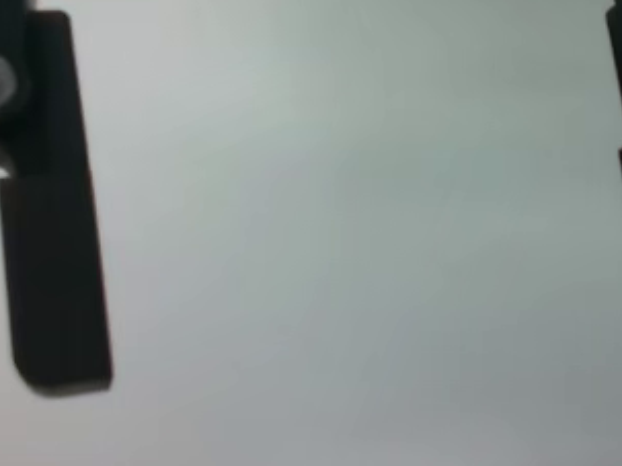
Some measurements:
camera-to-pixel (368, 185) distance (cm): 29
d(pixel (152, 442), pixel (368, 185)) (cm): 7
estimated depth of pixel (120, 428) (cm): 27
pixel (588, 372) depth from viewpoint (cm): 26
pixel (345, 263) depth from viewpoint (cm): 28
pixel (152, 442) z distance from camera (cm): 27
